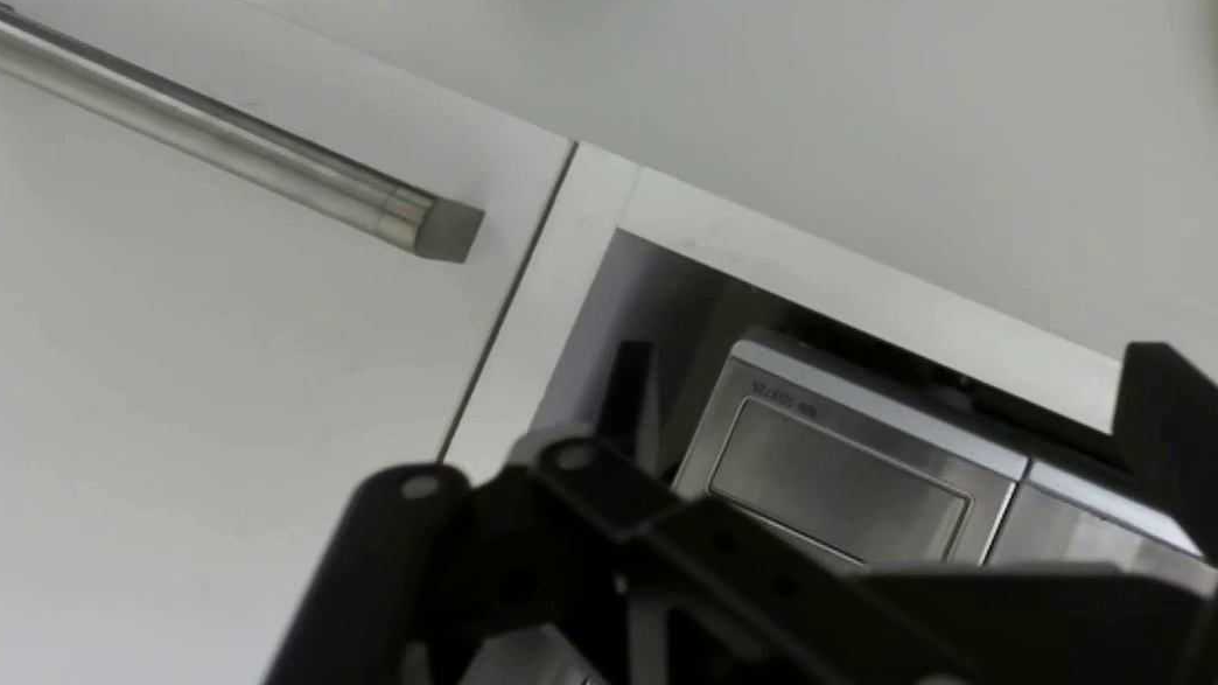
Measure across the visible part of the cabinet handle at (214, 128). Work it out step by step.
True size ≈ 1.5 cm
Endpoints: (201, 159), (225, 104)
Size in the image = √((225 - 201)² + (159 - 104)²) = 60 px
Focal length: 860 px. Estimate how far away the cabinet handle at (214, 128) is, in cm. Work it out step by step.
Depth = focal length × true size / size in the image = 860 × 1.5 / 60 = 21.5 cm
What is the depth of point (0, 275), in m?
0.247
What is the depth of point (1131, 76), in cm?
58.3
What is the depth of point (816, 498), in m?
0.236
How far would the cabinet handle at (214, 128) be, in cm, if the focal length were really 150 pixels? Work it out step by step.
Depth = focal length × true size / size in the image = 150 × 1.5 / 60 = 3.8 cm
